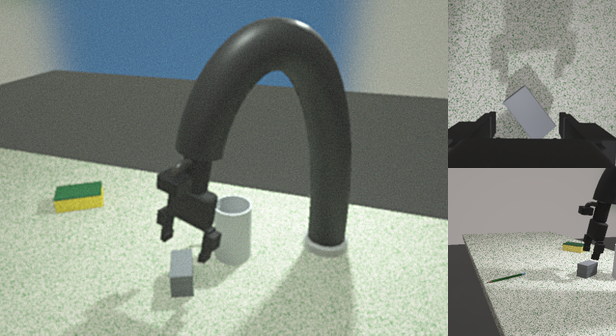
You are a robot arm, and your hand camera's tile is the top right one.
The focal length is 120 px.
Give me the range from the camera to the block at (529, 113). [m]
approx. 0.167m
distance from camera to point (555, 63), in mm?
approx. 226mm
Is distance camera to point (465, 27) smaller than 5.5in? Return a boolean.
false
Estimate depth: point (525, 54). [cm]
approx. 21.8cm
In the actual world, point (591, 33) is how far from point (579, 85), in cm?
approx. 10.6cm
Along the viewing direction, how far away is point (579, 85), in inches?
approx. 9.1in
